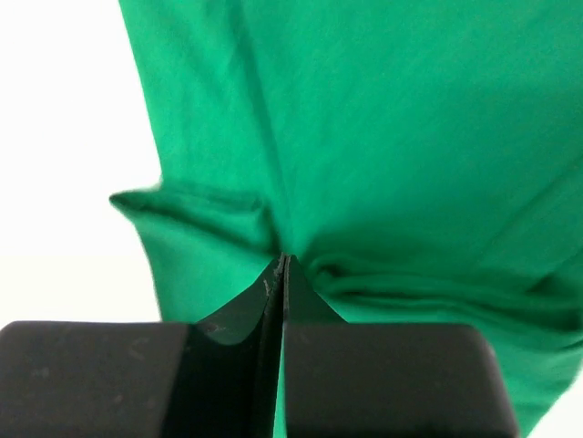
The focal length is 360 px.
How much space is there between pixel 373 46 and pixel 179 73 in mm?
90

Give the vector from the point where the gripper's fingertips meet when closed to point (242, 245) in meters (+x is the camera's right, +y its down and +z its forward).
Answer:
(-0.024, -0.004, 0.038)

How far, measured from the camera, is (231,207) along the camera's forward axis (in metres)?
0.18

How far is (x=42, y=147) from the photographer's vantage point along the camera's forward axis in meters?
0.25

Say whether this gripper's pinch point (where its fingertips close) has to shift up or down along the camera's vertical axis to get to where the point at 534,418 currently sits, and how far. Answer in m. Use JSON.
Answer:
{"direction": "down", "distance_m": 0.070}

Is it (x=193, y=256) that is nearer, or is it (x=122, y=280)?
(x=193, y=256)

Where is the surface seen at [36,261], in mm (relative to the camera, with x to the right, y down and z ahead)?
(-258, 44, 347)

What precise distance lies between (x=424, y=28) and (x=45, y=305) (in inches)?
17.90

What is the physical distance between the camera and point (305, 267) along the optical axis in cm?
17.0

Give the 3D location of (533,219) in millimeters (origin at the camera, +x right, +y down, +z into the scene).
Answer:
(81, 1, 123)

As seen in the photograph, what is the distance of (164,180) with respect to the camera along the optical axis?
0.20 m

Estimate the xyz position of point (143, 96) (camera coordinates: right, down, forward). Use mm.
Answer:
(-80, -62, 183)

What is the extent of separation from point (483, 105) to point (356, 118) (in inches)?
1.71

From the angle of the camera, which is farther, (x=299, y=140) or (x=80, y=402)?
(x=299, y=140)

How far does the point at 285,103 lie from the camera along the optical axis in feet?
0.48

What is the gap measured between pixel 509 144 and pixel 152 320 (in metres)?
0.28

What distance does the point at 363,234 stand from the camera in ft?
0.50

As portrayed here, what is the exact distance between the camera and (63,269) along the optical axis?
32.6 centimetres

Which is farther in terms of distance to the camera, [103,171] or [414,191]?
[103,171]

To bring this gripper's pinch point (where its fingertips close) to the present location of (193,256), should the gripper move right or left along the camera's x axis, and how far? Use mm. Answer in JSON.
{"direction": "left", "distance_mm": 57}

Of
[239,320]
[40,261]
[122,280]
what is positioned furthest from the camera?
[40,261]

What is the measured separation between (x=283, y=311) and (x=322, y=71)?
0.296 feet

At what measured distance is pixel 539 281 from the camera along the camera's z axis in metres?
0.13

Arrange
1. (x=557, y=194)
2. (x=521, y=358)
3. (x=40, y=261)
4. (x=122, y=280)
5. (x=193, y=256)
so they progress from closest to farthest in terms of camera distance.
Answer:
(x=557, y=194) < (x=521, y=358) < (x=193, y=256) < (x=122, y=280) < (x=40, y=261)

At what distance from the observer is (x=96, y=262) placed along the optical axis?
0.952 ft

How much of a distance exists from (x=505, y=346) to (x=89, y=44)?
0.799ft

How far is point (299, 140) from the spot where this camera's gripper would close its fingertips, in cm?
5.1
